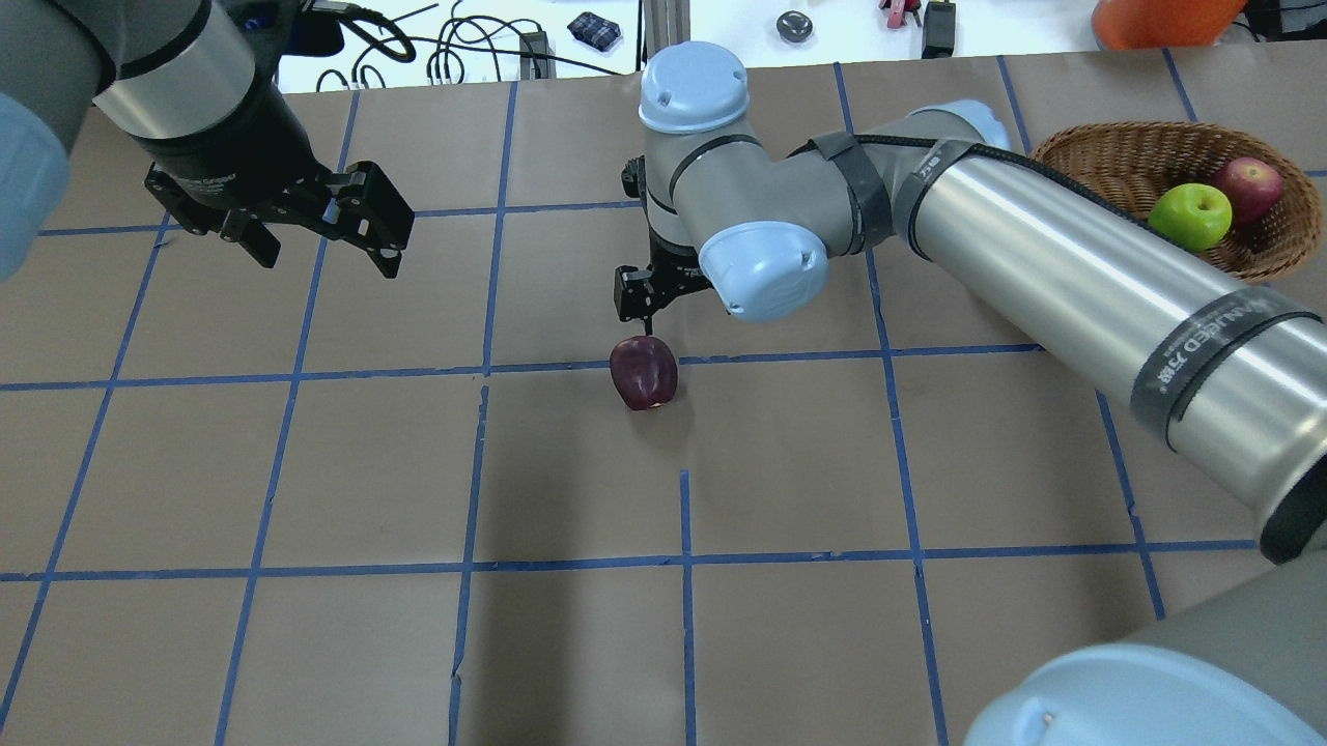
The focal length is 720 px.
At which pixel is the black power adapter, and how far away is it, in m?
(937, 36), 1.154 m
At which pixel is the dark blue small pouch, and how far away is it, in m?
(595, 31), 1.209 m
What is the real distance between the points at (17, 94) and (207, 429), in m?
0.75
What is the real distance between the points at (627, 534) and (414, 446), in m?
0.28
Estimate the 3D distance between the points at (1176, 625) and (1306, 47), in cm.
124.9
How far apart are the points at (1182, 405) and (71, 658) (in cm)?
101.9
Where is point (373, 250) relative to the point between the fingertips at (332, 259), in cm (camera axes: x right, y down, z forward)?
4.8, 0.1, -4.5
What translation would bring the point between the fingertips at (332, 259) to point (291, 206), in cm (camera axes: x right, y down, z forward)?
1.7, -1.8, -8.9
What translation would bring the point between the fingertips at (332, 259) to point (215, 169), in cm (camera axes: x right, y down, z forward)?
0.8, -2.4, -14.9
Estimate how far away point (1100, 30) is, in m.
1.14
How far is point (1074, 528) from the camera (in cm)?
77.5
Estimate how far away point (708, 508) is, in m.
0.81
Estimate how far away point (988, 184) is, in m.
0.42
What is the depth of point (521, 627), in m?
0.77
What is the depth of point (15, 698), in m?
0.77
